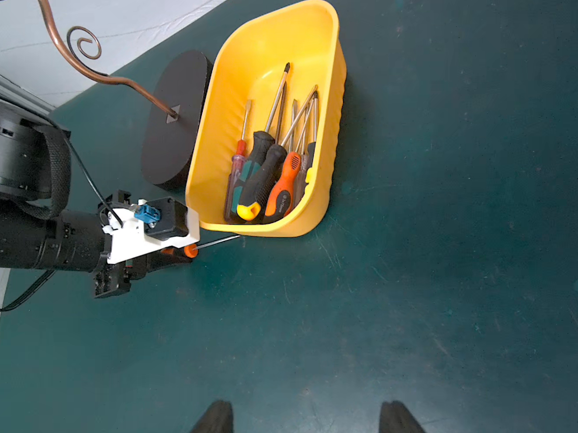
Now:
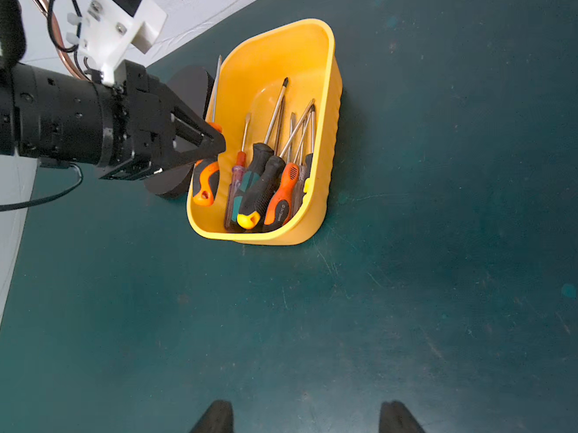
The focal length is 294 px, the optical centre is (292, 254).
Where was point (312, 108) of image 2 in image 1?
[314, 95]
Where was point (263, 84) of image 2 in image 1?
[264, 69]
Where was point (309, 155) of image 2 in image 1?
[311, 144]
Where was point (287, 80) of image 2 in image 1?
[289, 66]
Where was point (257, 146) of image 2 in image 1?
[257, 134]
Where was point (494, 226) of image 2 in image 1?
[504, 219]
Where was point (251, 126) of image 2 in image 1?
[252, 114]
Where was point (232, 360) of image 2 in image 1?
[232, 354]
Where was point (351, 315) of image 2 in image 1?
[354, 310]
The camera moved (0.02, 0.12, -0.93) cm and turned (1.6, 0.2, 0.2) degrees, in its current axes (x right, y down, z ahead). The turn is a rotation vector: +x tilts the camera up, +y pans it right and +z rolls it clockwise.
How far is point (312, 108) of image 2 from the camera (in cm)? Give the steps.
Same point in image 1: (314, 95)
Lens distortion: small, but non-square pixels can throw off triangulation
Estimated depth ≈ 38.6 cm
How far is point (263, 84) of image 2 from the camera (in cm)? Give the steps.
Same point in image 1: (264, 69)
Lens distortion: small, but non-square pixels can throw off triangulation
Estimated depth ≈ 42.4 cm
